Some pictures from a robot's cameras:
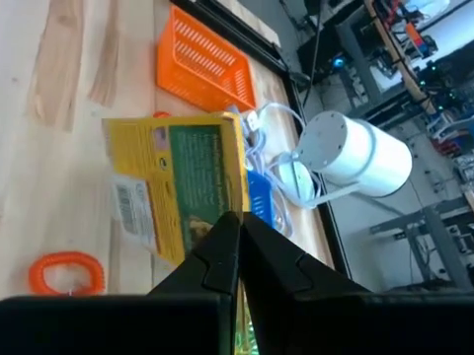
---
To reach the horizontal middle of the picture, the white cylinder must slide left.
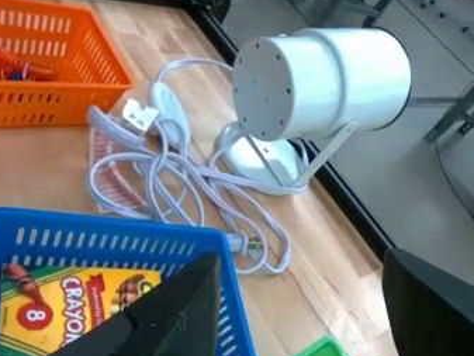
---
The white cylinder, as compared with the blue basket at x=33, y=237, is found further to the right in the image.
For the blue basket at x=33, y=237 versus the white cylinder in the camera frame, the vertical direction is down.
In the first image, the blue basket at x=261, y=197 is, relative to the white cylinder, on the left.
